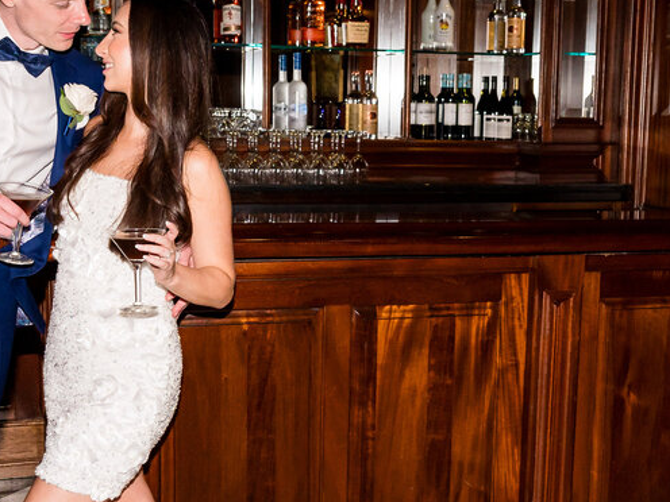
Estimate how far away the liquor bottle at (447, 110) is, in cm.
559.4
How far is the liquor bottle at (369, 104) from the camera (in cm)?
543.8
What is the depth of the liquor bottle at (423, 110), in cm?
549.6
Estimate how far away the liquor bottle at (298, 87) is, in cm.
534.0
